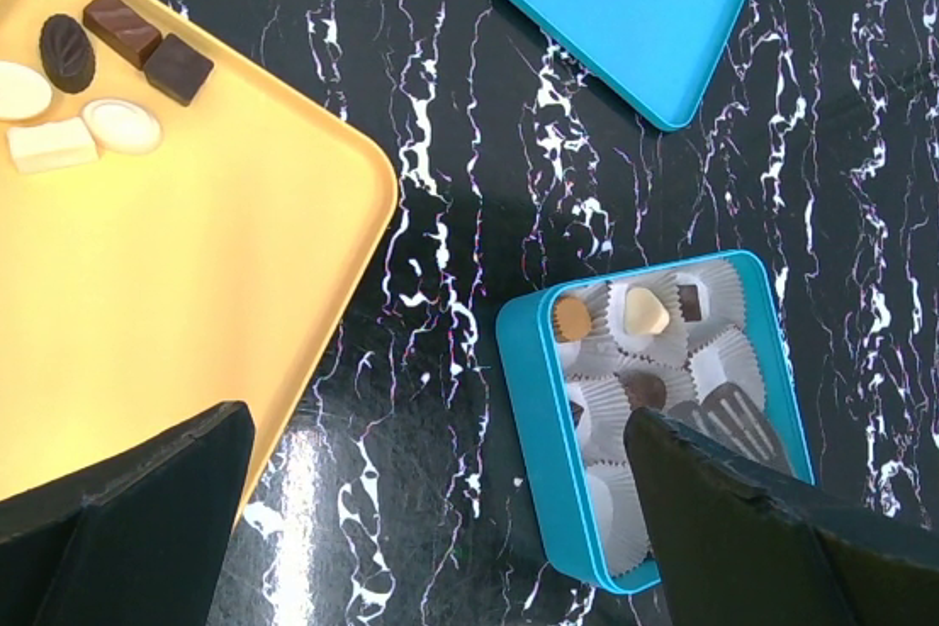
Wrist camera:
**Question:** What's the along-axis gap between the gripper tips and the blue box located at column 525, row 335?
**Answer:** About 6.8 inches.

**Question:** Which way is the paper cup located at column 624, row 535 from the fingertips, left or right, and how far?
**Answer:** For the paper cup located at column 624, row 535: 4.5 inches right.

**Question:** What's the camera depth reading for the paper cup located at column 624, row 535?
**Answer:** The depth is 16.8 inches.

**Question:** find the forward offset of the yellow tray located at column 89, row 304 from the fingertips along the gripper's axis
**Answer:** Around 5.6 inches forward.

**Question:** How far forward until the jaws are level with the chocolate located at column 175, row 68?
**Answer:** About 9.7 inches, forward only.

